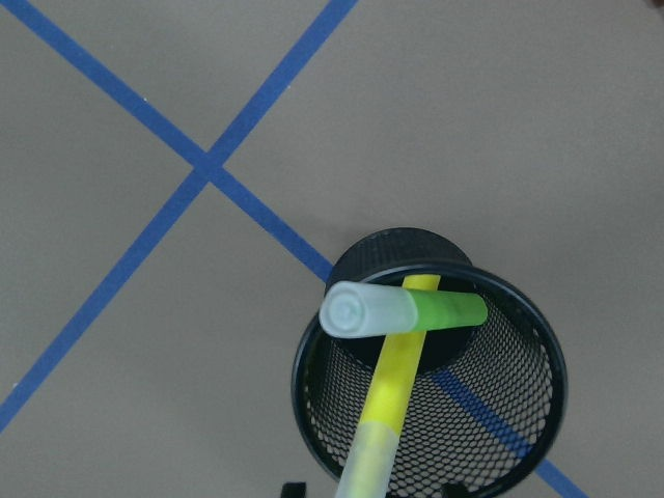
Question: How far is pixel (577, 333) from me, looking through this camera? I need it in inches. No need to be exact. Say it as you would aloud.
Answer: ten inches

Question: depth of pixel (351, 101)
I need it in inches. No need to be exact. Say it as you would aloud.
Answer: nine inches

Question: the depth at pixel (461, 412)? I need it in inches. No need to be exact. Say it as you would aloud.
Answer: nine inches

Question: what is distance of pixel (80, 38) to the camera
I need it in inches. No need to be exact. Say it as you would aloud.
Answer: nine inches

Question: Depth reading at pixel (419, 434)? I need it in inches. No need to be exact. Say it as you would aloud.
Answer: nine inches

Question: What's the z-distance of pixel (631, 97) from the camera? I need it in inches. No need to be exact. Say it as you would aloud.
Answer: nine inches

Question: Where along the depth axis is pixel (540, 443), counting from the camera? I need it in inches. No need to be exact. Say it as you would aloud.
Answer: six inches

